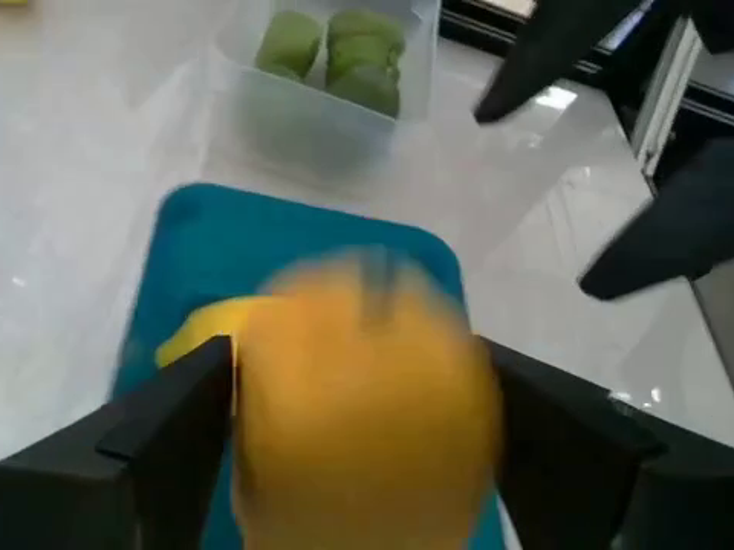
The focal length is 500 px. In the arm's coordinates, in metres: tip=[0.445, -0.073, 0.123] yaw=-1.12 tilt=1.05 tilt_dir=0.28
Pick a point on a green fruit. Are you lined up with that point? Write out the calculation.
Green fruit: at (291, 38)
Where the gripper would land if lowered vertically: (239, 506)
Gap right in the image ≈ 0.003 m
Gap up in the image ≈ 0.305 m
Image right, in the arm's axes = (cos(yaw), sin(yaw)) = (cos(-1.12), sin(-1.12)) = (0.436, -0.900)
Image up, in the arm's axes = (-sin(yaw), cos(yaw)) = (0.900, 0.436)
Move = gap right · image right + gap up · image up = 0.003 · (0.436, -0.900) + 0.305 · (0.900, 0.436) = (0.276, 0.130) m
New position = tip + move = (0.445, -0.073) + (0.276, 0.130) = (0.721, 0.057) m
Distance to move = √(0.276² + 0.130²) = 0.305 m
Lined up (within 0.02 m)? 0.305 ≥ 0.02, so no
